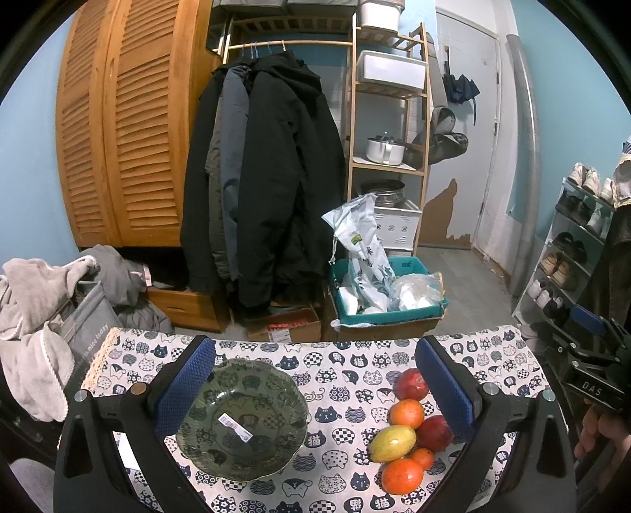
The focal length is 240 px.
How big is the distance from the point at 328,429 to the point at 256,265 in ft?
1.491

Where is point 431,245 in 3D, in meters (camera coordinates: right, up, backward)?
(0.967, 0.172, -1.824)

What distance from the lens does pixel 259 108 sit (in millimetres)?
520

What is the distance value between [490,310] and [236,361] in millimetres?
1419

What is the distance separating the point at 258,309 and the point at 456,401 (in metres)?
0.943

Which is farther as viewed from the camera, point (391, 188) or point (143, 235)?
point (391, 188)

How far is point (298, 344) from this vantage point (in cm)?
51.6

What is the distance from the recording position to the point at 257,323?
2.956 ft

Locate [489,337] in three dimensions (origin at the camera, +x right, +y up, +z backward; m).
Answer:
(0.476, -0.194, -0.510)

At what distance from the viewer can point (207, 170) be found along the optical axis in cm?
57.2

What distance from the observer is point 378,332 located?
68.4 cm

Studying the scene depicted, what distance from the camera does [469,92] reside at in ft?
3.311

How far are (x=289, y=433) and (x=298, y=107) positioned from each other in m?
0.767

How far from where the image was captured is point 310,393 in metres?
0.414

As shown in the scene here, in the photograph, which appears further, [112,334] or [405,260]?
[405,260]

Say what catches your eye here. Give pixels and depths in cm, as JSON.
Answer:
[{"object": "cat-print table", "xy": [355, 366], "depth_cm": 47.5}, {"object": "green bowl", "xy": [242, 420], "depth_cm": 37.1}]

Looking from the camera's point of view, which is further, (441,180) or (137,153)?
(441,180)

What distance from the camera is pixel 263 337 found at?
0.829 meters
